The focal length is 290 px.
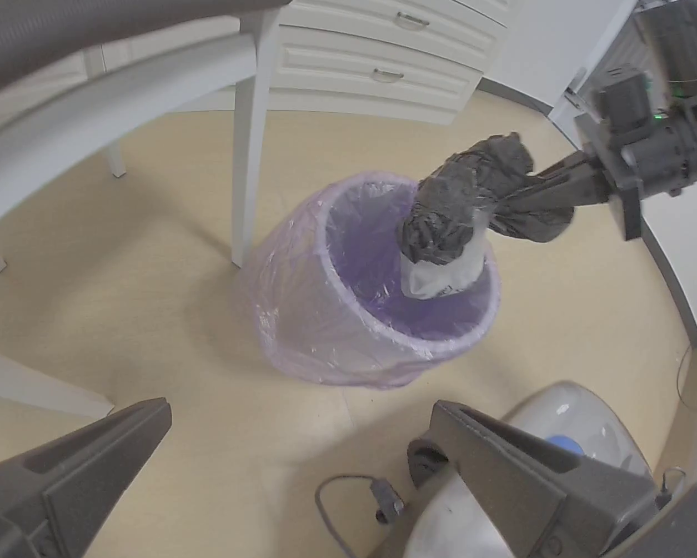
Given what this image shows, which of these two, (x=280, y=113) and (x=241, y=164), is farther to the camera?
(x=280, y=113)

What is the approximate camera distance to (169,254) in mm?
455

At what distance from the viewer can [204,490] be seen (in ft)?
1.03

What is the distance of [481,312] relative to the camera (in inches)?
12.32

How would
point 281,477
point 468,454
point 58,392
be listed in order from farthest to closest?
point 281,477 → point 58,392 → point 468,454

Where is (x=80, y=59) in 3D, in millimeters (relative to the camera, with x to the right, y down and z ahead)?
(-606, -522, 376)

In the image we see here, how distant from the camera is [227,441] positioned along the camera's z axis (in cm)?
35.8

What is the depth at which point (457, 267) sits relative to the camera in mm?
263

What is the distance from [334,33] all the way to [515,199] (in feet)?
2.35

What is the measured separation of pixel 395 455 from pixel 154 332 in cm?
43.6

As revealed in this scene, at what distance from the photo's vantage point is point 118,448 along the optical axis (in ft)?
0.18

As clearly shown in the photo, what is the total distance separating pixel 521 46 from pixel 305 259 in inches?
83.77

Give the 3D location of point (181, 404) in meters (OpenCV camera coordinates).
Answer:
(-0.236, 0.189, 0.357)

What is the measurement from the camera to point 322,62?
0.68m

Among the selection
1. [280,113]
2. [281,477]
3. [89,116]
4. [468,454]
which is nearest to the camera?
[468,454]

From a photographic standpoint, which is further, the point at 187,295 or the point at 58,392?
the point at 187,295

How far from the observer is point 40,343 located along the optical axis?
0.967 ft

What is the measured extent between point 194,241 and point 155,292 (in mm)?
123

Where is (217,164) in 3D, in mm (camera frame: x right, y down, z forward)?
(-299, -269, 597)

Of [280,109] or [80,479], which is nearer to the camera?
[80,479]

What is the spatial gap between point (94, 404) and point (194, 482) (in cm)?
17.3

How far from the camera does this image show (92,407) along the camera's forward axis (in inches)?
10.18

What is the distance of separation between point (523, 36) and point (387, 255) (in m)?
1.98
